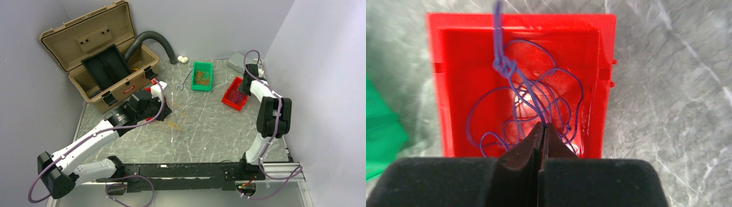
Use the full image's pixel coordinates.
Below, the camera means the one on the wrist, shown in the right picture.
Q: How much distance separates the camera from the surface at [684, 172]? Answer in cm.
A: Close to 20.7 centimetres.
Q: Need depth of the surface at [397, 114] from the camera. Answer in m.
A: I'd say 0.229 metres.
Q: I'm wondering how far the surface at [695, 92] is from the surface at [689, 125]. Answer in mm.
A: I'd say 35 millimetres.
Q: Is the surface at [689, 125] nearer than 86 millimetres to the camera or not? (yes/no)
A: No.
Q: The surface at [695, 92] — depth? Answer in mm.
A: It's 186 millimetres away.
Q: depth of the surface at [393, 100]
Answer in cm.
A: Depth: 22.7 centimetres.
